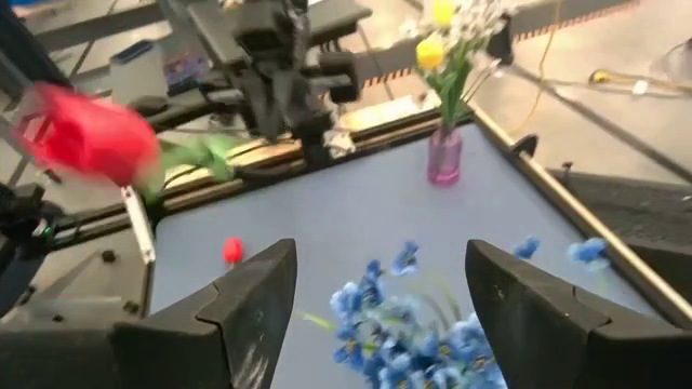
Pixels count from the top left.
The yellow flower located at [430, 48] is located 42 cm from the end effector's fingertips.
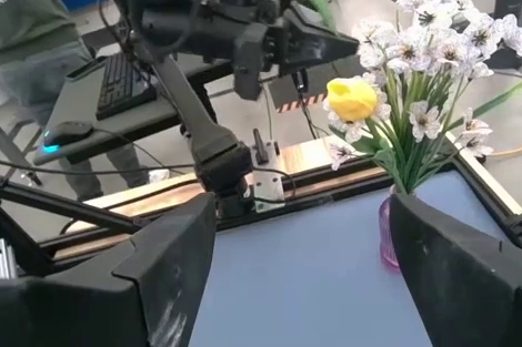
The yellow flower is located 18 cm from the end effector's fingertips.
